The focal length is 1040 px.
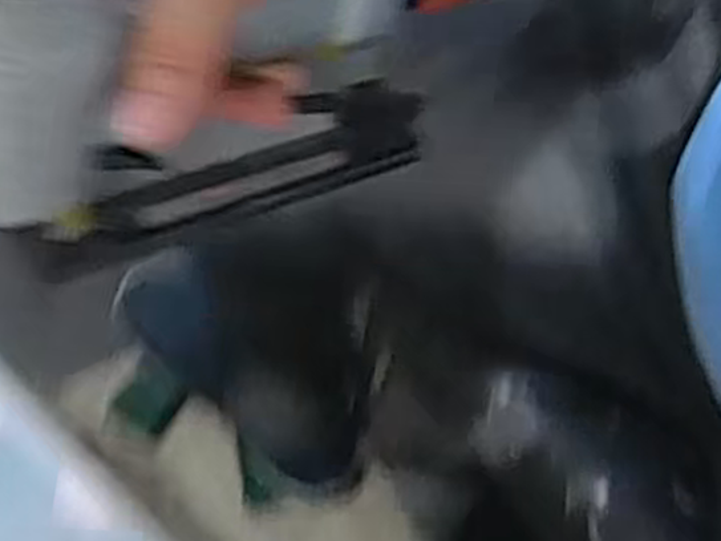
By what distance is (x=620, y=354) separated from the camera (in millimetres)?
548

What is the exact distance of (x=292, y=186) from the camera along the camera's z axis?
1.387 ft

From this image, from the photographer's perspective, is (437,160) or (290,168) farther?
(437,160)

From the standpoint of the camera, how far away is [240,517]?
3.124ft

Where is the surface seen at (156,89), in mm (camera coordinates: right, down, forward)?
(-64, -57, 328)

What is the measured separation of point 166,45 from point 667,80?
0.272 metres

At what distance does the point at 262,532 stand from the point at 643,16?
2.008ft

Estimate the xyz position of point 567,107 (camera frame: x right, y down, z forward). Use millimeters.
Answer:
(103, -81, 504)

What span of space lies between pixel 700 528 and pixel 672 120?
21.7cm

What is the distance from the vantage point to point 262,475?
978 mm

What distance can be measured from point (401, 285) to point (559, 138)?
4.80 inches

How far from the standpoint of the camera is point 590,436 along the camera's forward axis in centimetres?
56.6

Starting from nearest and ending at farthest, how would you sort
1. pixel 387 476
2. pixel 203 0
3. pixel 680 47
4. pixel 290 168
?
pixel 203 0 → pixel 290 168 → pixel 680 47 → pixel 387 476

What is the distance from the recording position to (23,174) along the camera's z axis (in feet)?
1.094

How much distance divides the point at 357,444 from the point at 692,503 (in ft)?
1.562

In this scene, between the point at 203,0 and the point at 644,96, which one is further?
the point at 644,96

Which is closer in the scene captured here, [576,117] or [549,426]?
[576,117]

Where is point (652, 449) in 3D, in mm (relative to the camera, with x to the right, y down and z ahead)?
(157, 95, 554)

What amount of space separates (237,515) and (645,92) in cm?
60.0

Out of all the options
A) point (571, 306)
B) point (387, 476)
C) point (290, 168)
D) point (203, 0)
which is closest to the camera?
point (203, 0)

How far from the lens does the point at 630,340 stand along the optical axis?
0.542m

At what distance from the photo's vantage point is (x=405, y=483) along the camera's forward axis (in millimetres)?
983

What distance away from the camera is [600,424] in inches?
22.13
